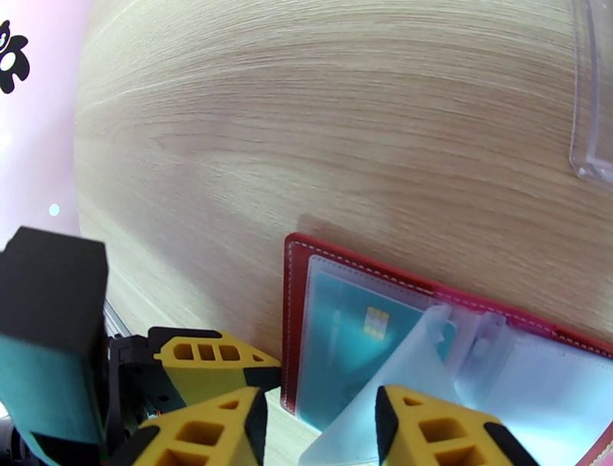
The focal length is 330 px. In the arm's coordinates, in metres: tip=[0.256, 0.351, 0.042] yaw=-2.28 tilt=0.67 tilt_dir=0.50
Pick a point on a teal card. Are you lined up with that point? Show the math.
Teal card: pixel (354, 327)
Spot straight below the gripper: (368, 359)
Error right in the image: about -0.006 m
Error up in the image: about 0.012 m
Image right, in the arm's axes = (cos(yaw), sin(yaw)) = (cos(-2.28), sin(-2.28)) = (-0.651, -0.759)
Image up, in the arm's axes = (-sin(yaw), cos(yaw)) = (0.759, -0.651)
Move = error right * image right + error up * image up = -0.006 * (-0.651, -0.759) + 0.012 * (0.759, -0.651) = (0.013, -0.003) m
Target = tip + move = (0.256, 0.351) + (0.013, -0.003) = (0.269, 0.348) m
Length of the move = sqrt(0.013^2 + (-0.003)^2) = 0.013 m
Lined up (within 0.02 m)? 0.013 < 0.02, so yes
